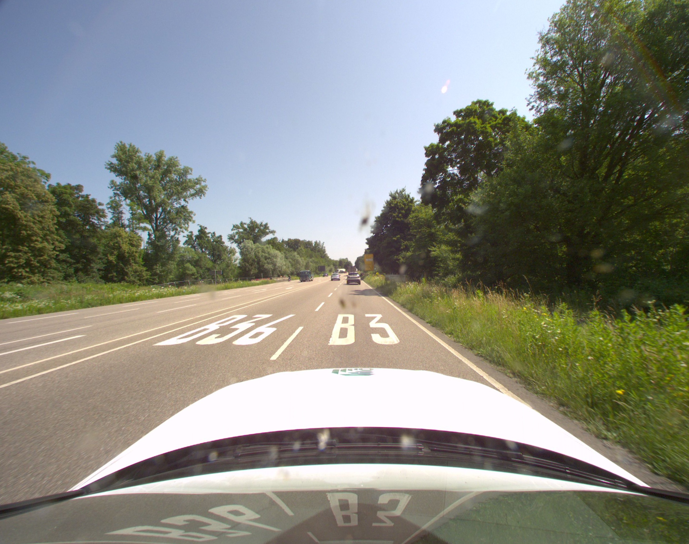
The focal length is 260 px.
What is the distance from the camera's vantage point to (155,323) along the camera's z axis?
28.1ft

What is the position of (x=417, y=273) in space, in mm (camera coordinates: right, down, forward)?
(11737, 550, 44509)

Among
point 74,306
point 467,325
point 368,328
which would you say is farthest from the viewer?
point 74,306

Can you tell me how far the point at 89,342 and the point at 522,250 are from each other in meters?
18.9

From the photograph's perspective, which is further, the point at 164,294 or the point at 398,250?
the point at 398,250

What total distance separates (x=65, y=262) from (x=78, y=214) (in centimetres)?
812

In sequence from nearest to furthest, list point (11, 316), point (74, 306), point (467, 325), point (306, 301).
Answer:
point (467, 325) < point (306, 301) < point (11, 316) < point (74, 306)

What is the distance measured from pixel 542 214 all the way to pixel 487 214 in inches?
107

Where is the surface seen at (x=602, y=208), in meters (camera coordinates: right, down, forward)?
(12.77, -3.07, 12.99)

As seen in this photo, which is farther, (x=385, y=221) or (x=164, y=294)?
(x=385, y=221)

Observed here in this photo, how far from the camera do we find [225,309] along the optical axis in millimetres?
11369

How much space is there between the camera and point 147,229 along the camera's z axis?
5412 centimetres

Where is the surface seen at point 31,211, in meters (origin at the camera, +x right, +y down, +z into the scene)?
(-33.86, -6.23, 27.43)

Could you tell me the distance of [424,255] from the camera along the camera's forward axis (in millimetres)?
36271

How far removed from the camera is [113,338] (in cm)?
655

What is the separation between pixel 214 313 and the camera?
1036 cm

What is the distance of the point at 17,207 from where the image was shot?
2592 cm

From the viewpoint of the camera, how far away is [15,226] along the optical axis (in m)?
27.3

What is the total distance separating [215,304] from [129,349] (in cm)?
944

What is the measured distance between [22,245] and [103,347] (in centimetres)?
3643

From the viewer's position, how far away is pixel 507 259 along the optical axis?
55.5 feet

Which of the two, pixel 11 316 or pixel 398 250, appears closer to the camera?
pixel 11 316

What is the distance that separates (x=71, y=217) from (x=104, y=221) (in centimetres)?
401
